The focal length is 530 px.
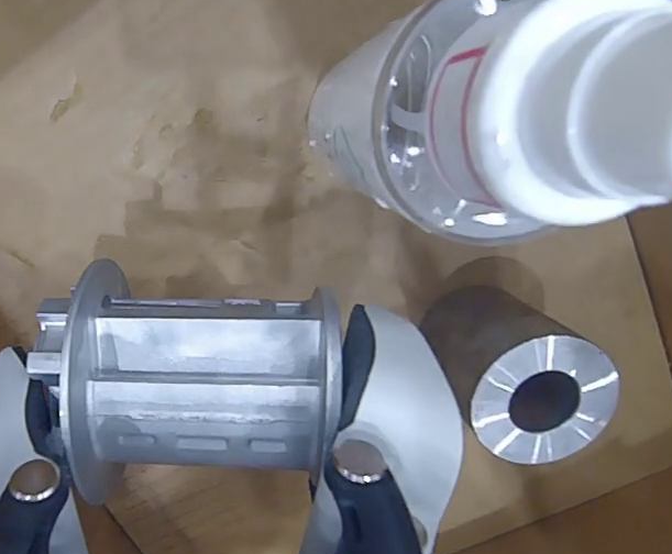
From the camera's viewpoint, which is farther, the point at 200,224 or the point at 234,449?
the point at 200,224

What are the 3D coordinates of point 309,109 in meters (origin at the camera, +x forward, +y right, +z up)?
(0.173, -0.009, 0.051)

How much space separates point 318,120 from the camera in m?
0.157

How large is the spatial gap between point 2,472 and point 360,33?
0.153m

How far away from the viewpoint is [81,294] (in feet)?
0.322

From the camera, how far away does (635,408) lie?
0.217 metres

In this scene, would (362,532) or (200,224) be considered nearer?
(362,532)

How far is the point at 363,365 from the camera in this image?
0.337 feet

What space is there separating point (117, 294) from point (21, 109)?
0.092 metres

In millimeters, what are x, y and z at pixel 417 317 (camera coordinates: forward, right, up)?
(199, 28, -17)

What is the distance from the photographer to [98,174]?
16.9 cm

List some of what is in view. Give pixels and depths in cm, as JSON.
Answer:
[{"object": "grey metal spool", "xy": [208, 356], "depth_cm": 10.1}, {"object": "box floor", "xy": [139, 50], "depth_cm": 16.1}, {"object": "white cap", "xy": [514, 104], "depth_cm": 7.0}]

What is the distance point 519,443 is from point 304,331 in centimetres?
8.9

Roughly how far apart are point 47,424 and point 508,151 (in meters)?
0.094

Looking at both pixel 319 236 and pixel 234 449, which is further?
pixel 319 236

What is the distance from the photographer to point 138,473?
0.654 feet

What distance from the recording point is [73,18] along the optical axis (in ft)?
0.509

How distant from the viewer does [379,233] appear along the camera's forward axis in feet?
0.620
